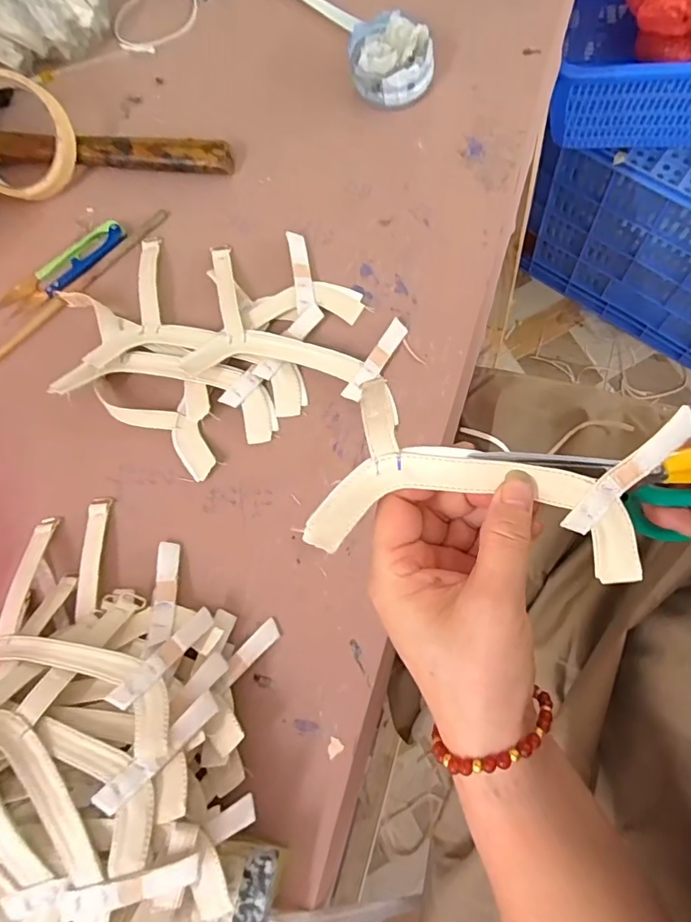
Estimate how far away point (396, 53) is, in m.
0.42
